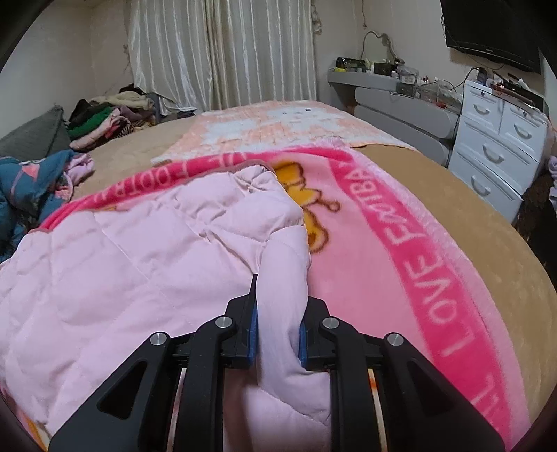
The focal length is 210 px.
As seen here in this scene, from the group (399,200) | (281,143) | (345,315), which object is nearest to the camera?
(345,315)

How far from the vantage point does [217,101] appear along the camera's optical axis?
1.972m

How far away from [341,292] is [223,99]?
2399 millimetres

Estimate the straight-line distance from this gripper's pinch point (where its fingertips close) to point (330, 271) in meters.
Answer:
0.101

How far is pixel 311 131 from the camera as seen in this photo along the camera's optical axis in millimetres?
614

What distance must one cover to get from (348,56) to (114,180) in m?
2.724

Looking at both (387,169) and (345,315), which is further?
(387,169)

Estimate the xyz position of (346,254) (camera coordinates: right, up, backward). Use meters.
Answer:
(0.078, -0.029, -0.229)

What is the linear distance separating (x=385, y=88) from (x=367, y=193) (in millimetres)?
1743

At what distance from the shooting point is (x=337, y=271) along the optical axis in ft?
0.698

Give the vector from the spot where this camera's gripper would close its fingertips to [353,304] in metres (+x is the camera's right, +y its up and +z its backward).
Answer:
(0.070, -0.035, -0.052)

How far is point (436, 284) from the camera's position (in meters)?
0.178

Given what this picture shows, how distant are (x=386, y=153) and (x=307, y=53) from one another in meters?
2.198

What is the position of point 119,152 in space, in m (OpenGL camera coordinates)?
(-0.822, 0.397, -0.835)

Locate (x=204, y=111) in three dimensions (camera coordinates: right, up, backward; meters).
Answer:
(-0.791, 1.264, -1.976)

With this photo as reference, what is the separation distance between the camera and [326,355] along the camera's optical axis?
6.2cm

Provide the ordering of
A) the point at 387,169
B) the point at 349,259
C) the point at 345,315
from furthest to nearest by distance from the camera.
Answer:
1. the point at 387,169
2. the point at 349,259
3. the point at 345,315

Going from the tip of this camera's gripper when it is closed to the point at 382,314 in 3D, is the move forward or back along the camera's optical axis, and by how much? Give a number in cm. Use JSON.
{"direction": "forward", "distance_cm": 3.9}

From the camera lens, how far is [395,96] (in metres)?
1.141

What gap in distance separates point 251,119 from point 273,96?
162.5 centimetres

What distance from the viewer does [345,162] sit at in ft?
1.229

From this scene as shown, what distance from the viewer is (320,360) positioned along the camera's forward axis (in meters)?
0.062

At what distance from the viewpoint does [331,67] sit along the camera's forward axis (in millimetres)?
1949

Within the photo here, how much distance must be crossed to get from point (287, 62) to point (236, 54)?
1.897 feet

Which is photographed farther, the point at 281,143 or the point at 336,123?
the point at 336,123

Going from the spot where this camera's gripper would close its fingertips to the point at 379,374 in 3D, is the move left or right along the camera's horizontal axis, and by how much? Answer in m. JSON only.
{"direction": "right", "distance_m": 0.035}

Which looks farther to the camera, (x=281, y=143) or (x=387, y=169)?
(x=281, y=143)
